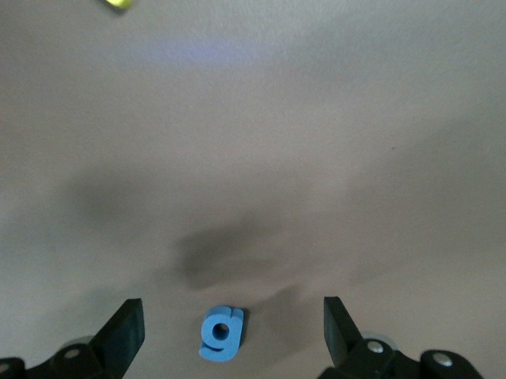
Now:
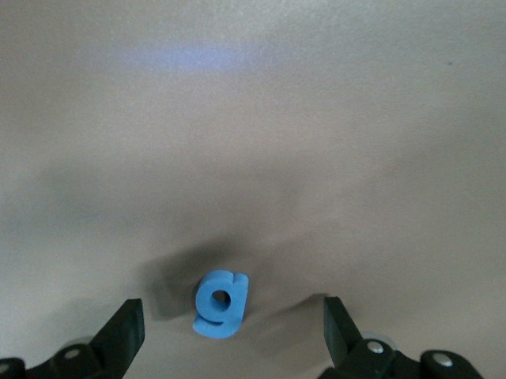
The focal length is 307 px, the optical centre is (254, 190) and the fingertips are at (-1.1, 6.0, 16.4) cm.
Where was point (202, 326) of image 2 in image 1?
[206, 352]
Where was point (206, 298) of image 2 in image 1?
[209, 329]
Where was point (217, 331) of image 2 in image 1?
[218, 356]
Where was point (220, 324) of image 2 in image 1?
[221, 350]
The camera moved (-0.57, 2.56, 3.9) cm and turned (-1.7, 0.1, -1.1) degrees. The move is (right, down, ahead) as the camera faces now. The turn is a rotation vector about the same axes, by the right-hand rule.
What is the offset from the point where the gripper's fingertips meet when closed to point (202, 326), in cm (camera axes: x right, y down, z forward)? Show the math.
Same point in image 1: (206, 352)
Lens distortion: small
With the camera's turn undone = (206, 352) rotated by (1.7, -0.1, 1.1) degrees = (203, 340)
Parallax in y = 340 - 326 = 14 px
Pixels from centre = 340 - 190 = 150 px
Depth = (focal length * move down - pixels from centre * move ahead) / parallax = (307 * 2.56 - 150 * 3.9) / 14 = (785.92 - 585) / 14 = 200.92 / 14 = 14.4 cm
Right of the camera = (x - centre x) * depth / focal length = (202 - 254) * 14.4 / 307 = -2.4 cm
Down from the camera = (y - centre y) * depth / focal length = (326 - 190) * 14.4 / 307 = 6.4 cm
From the fingertips = (right, down, depth) - fingertips = (-2.4, 6.4, 14.4) - (-1.1, 6.0, 16.4) = (-1.3, 0.4, -2.0) cm
If I closed now, would that point be between the fingertips? yes
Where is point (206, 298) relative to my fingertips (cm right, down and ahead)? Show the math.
Same point in image 1: (209, 329)
Lens distortion: small, but there's too little parallax to triangulate reliably
Depth by eye: about 14.1 cm
Right of the camera = (x - centre x) * depth / focal length = (206 - 254) * 14.1 / 307 = -2.2 cm
Down from the camera = (y - centre y) * depth / focal length = (298 - 190) * 14.1 / 307 = 5.0 cm
From the fingertips = (right, down, depth) - fingertips = (-2.2, 5.0, 14.1) - (-1.1, 6.0, 16.4) = (-1.1, -1.0, -2.3) cm
If I closed now, would that point be between the fingertips? maybe
